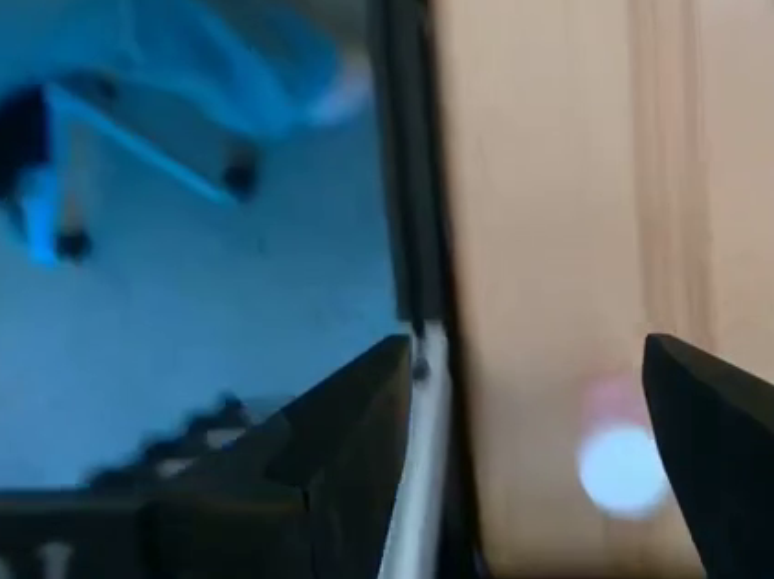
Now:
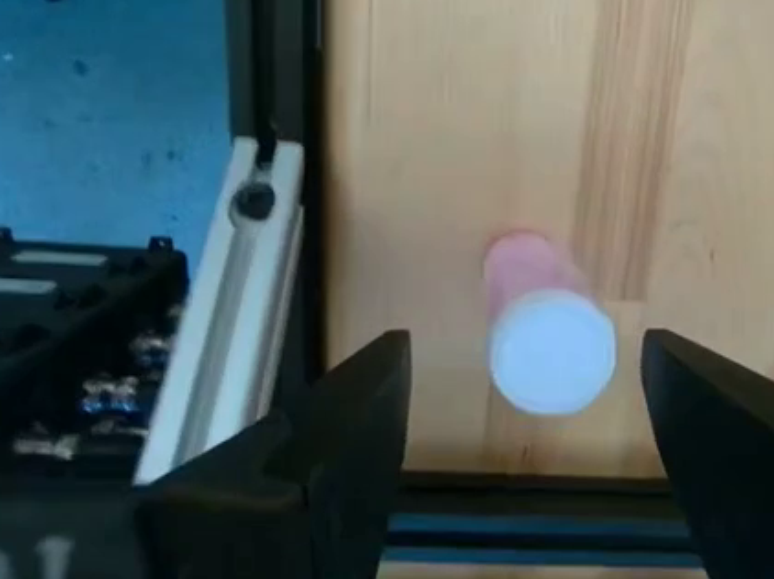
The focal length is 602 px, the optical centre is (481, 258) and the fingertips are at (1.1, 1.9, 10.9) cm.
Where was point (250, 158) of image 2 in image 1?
[413, 341]
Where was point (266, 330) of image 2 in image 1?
[431, 484]
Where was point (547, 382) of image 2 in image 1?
[628, 484]
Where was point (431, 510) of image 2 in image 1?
out of view
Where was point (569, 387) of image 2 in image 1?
[640, 494]
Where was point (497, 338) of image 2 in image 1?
[585, 460]
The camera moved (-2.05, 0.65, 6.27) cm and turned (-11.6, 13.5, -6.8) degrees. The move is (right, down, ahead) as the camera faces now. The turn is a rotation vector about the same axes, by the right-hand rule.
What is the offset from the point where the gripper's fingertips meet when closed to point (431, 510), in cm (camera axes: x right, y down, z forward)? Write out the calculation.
Match in image 1: out of view, so can't triangulate
Estimated depth ≈ 18.6 cm
Right of the camera = (x - centre x) * depth / focal length = (431 - 481) * 18.6 / 602 = -1.5 cm
Down from the camera = (y - centre y) * depth / focal length = (510 - 258) * 18.6 / 602 = 7.8 cm
From the fingertips = (right, down, depth) - fingertips = (-1.5, 7.8, 18.6) - (1.1, 1.9, 10.9) = (-2.6, 5.9, 7.7) cm
Is that point where the fingertips would close? no
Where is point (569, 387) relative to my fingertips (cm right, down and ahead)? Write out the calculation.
Match in image 1: (640, 494)
Lens distortion: small
Corrected for the turn = (640, 494) rotated by (11.6, -13.5, 6.8) degrees = (470, 365)
Shift in x = 470 - 569 = -99 px
Pixels from centre = 470 - 481 = -11 px
Depth = (focal length * move right - pixels from centre * move ahead) / shift = (602 * (-2.05) - (-11) * 6.27) / (-99) = (-1234.1 - (-68.97)) / (-99) = -1165.13 / (-99) = 11.8 cm
Right of the camera = (x - centre x) * depth / focal length = (569 - 481) * 11.8 / 602 = 1.7 cm
Down from the camera = (y - centre y) * depth / focal length = (387 - 258) * 11.8 / 602 = 2.5 cm
From the fingertips = (right, down, depth) - fingertips = (1.7, 2.5, 11.8) - (1.1, 1.9, 10.9) = (0.6, 0.6, 0.9) cm
Is that point where the fingertips would close? yes
